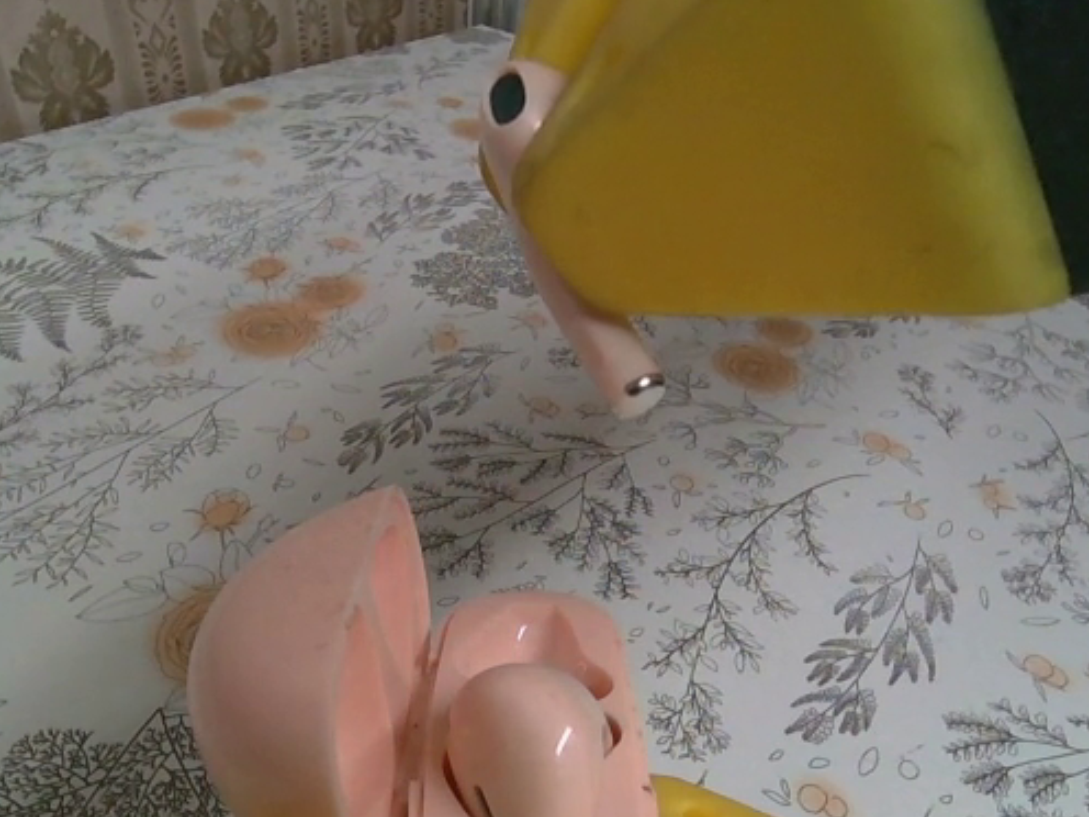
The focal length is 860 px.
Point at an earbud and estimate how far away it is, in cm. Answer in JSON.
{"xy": [530, 732], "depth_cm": 6.4}
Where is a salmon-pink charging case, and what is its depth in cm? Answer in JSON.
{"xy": [323, 688], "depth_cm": 6.1}
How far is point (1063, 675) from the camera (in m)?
0.272
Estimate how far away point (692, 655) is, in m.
0.267
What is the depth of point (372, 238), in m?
0.455
